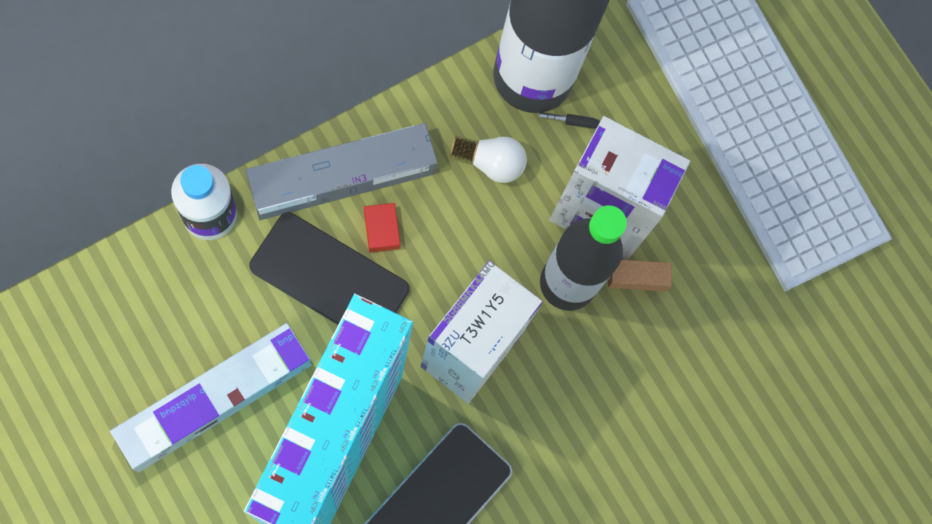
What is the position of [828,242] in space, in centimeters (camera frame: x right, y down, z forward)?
(38.0, -2.0, 138.2)

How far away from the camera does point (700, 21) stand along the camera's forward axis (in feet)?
4.700

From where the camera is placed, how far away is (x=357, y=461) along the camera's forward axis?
1.236 meters

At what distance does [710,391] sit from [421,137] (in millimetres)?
395

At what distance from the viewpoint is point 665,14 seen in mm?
1432

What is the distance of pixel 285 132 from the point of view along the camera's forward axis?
211.4 cm

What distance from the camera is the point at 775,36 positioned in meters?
1.440

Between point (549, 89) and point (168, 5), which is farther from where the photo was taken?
point (168, 5)

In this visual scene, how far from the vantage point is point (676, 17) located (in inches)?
56.36

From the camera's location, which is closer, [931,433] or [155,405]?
[155,405]

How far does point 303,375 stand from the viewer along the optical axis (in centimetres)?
132.2

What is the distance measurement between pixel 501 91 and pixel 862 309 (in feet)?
1.458

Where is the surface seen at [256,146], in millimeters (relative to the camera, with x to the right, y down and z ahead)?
(-334, -184, 2105)

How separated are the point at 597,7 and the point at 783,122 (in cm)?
32.8

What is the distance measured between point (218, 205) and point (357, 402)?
0.327 m

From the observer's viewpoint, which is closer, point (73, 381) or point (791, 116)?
point (73, 381)

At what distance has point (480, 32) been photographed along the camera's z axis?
2183mm

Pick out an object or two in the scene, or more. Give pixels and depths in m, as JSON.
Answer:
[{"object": "bulb", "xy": [493, 156], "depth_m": 1.348}, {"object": "box", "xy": [210, 398], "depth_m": 1.272}]
